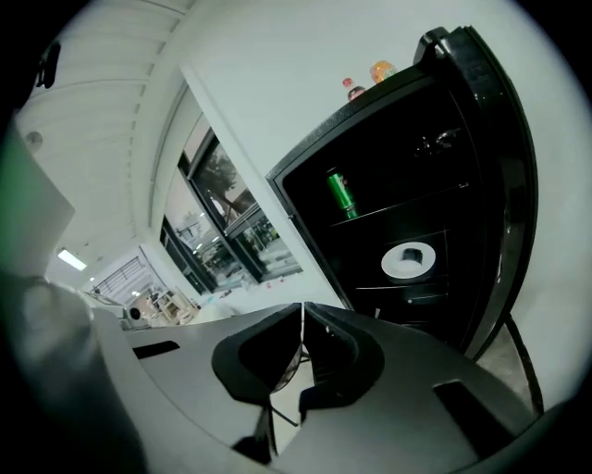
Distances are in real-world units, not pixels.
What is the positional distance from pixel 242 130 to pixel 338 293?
0.78 m

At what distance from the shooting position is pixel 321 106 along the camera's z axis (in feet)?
1.16

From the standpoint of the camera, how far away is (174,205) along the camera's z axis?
161.5cm

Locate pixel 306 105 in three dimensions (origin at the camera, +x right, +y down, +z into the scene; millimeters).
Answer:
(19, -438, 372)

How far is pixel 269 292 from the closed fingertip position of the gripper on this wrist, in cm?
126.7

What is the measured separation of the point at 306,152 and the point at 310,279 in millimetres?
767

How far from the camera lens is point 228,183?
3.715ft

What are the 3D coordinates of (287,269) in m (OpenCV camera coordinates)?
(-0.131, 0.330, 1.311)

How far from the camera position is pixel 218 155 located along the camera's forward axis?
3.364 ft

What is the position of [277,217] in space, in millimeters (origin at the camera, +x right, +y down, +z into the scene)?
(-125, -95, 725)

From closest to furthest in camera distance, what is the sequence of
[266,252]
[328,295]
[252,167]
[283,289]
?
[252,167] → [328,295] → [283,289] → [266,252]

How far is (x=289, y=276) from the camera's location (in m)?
1.24

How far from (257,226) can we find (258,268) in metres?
0.55

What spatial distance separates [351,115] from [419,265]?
1.119ft

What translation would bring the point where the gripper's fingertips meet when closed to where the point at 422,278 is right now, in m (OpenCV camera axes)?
(0.292, 0.048, 0.156)

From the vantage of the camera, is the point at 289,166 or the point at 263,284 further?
the point at 263,284

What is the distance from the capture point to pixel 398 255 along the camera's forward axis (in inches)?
13.63

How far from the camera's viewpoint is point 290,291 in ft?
3.53

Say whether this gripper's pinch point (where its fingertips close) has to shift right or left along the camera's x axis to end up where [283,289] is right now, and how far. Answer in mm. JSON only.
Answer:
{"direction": "left", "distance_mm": 142}

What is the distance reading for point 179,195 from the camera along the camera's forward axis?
4.655 feet

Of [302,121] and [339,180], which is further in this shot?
[302,121]

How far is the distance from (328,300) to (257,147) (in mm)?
983

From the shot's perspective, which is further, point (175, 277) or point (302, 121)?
point (175, 277)

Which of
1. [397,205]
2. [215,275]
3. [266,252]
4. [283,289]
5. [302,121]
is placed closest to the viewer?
[397,205]

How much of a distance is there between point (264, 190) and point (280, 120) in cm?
33.0

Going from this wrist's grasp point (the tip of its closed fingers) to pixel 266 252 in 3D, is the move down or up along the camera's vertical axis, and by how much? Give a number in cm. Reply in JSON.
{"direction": "down", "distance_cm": 12.2}

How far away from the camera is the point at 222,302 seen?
1782 millimetres
